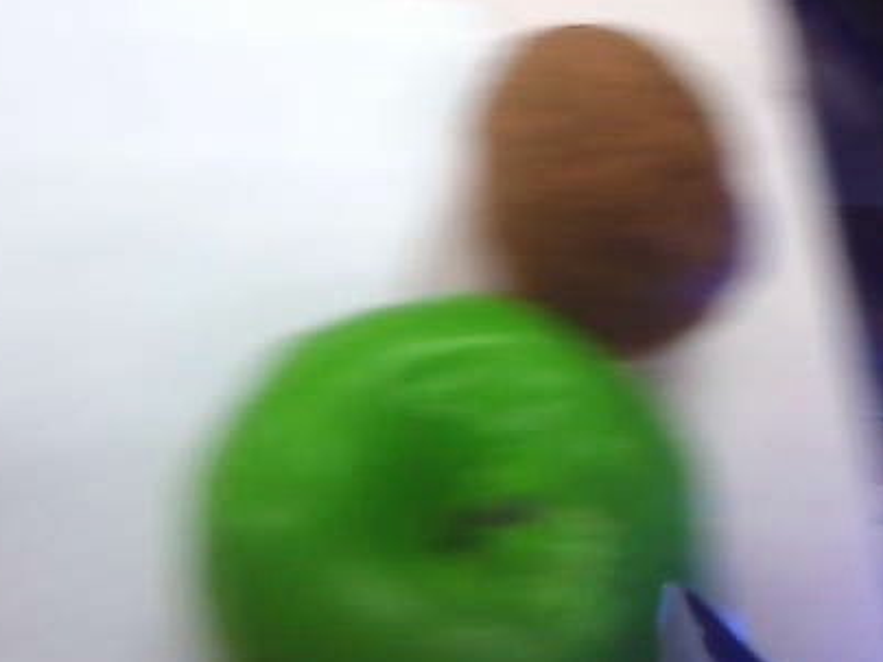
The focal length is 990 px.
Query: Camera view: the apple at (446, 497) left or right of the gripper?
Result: right
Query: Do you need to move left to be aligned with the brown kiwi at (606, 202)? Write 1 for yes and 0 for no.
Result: 0
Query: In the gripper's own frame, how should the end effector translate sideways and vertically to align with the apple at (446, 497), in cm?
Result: right by 1.9 cm, down by 2.0 cm
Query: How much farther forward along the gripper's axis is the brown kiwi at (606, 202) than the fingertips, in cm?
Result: about 8.2 cm
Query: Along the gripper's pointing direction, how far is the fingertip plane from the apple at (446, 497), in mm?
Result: about 34 mm
